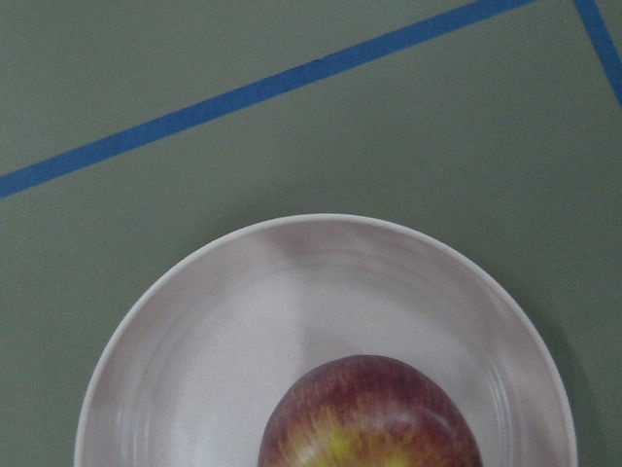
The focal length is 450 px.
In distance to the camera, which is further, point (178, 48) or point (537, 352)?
point (178, 48)

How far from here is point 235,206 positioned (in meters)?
0.21

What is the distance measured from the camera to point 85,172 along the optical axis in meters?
0.21

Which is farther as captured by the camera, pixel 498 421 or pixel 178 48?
pixel 178 48

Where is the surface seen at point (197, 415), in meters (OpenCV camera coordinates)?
(-0.051, 0.081, 0.202)

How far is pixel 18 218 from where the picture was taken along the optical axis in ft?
0.70

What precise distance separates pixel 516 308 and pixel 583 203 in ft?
0.23

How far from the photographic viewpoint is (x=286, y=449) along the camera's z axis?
137mm

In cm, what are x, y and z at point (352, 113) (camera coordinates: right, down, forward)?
(2.0, -5.8, 21.6)

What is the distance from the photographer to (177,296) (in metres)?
0.19

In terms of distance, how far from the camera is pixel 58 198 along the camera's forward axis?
8.43 inches

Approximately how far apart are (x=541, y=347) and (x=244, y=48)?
18.9 centimetres

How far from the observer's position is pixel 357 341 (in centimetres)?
20.3

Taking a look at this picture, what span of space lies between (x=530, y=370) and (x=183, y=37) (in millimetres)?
219

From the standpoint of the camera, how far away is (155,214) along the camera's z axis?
0.21 m

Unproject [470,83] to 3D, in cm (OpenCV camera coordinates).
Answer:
(7.7, -7.3, 21.7)

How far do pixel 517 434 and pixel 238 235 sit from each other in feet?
0.48

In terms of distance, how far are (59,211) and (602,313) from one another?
0.847 feet

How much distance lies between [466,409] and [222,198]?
0.481 ft

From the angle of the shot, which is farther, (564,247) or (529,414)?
(564,247)

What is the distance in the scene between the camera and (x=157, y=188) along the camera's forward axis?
0.21m
